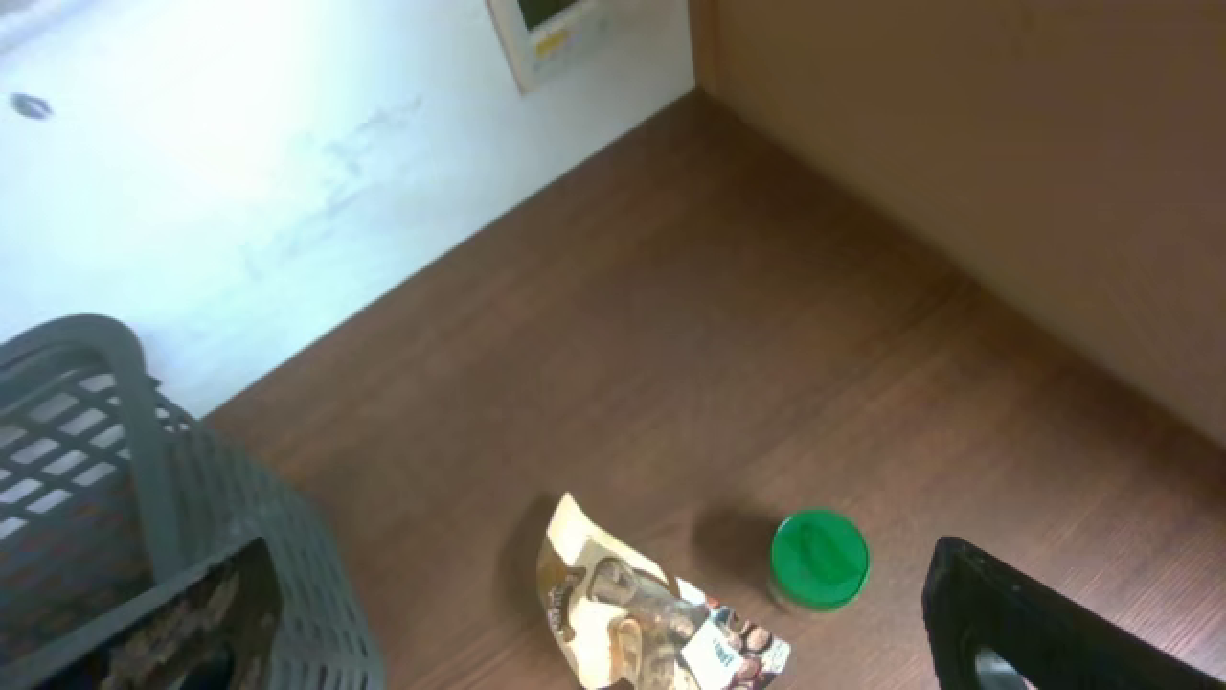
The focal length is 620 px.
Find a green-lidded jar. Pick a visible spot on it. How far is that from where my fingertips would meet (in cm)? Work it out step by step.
Where the fingertips would meet: at (606, 571), depth ≈ 9.5 cm
Green-lidded jar: at (818, 547), depth ≈ 42.8 cm
Ahead = object depth − fingertip depth = 42.8 − 9.5 = 33.3 cm
Right of the fingertips ≈ 14.6 cm
Down from the fingertips ≈ 10.6 cm
Distance = √(ahead² + right² + down²) = √(33.3² + 14.6² + 10.6²) = 37.9 cm
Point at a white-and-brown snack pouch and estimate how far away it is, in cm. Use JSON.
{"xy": [644, 631], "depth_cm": 46.0}
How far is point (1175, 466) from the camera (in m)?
0.486
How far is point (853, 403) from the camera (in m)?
0.559
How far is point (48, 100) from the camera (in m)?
0.432
